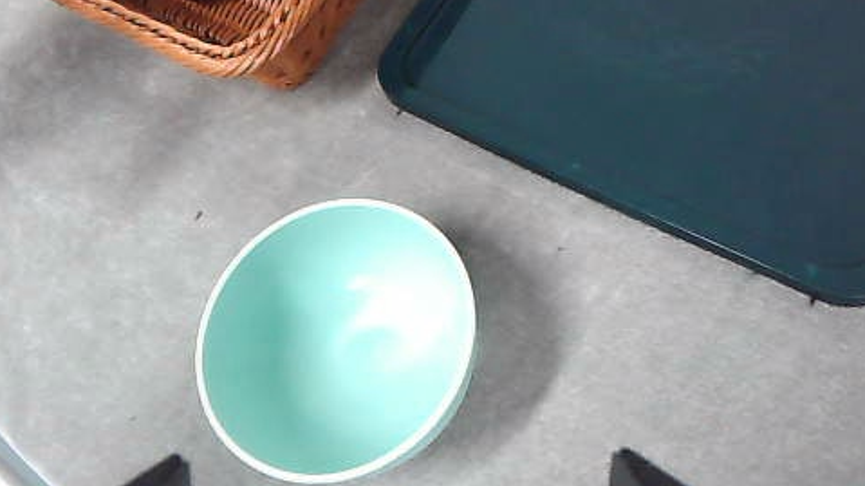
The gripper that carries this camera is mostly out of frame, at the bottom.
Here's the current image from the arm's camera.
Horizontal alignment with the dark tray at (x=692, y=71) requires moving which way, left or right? right
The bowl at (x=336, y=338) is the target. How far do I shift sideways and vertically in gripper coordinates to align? left: 3.0 cm, down: 9.2 cm
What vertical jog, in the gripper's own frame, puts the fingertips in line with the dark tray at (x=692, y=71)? up: 2.7 cm
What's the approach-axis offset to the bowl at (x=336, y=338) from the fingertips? about 24.5 cm
